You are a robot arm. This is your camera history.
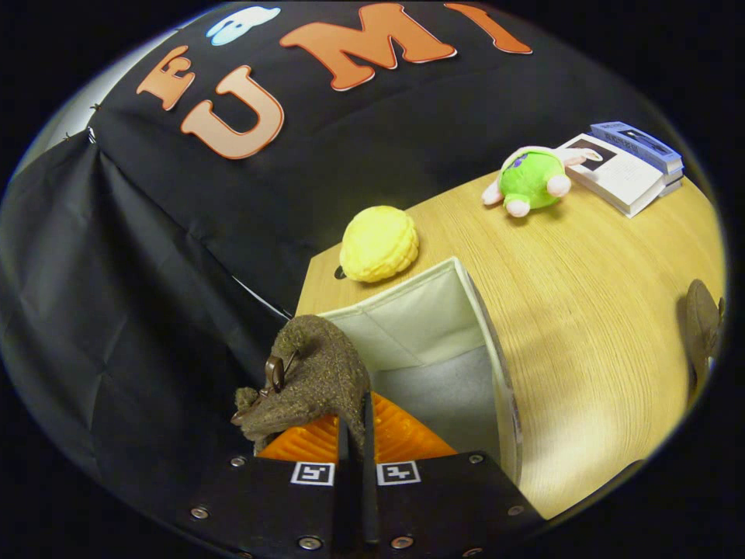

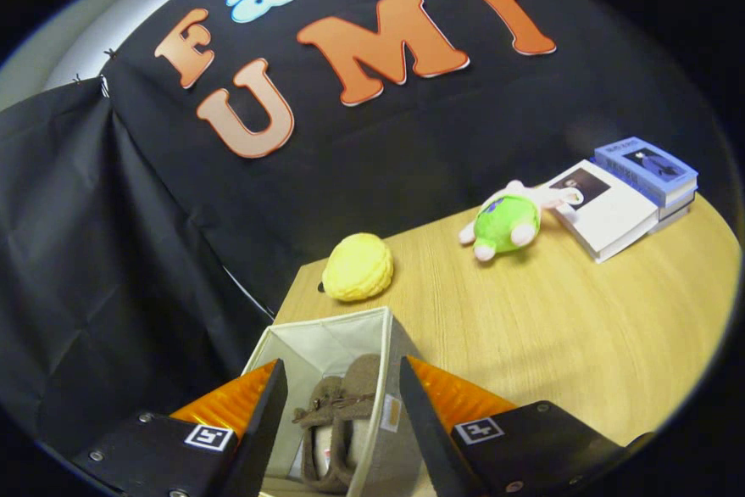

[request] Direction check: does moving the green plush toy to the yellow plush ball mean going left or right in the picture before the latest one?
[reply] left
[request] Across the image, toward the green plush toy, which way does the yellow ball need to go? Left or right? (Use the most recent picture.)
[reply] right
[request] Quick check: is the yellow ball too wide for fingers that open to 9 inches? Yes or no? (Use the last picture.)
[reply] no
